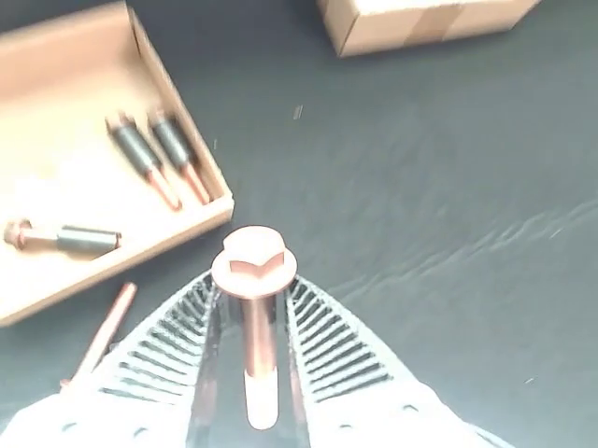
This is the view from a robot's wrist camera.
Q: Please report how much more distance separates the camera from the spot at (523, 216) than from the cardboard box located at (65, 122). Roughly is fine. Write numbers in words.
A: seven centimetres
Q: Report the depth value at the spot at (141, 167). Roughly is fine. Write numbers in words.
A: twenty-eight centimetres
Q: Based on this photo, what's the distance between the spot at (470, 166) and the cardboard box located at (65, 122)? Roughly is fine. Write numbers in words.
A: thirty centimetres
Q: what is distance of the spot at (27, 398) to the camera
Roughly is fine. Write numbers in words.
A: twenty-four centimetres
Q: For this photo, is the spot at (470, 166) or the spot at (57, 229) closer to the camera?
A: the spot at (57, 229)
